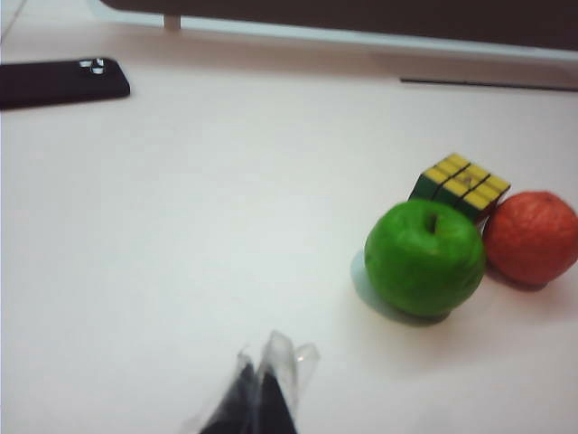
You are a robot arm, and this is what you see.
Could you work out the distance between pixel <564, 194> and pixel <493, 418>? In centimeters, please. 30.5
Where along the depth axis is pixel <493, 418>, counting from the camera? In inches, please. 10.0
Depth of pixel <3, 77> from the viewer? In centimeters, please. 42.0
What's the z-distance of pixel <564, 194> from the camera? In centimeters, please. 45.6
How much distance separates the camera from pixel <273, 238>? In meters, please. 0.335
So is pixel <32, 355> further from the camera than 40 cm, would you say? No.
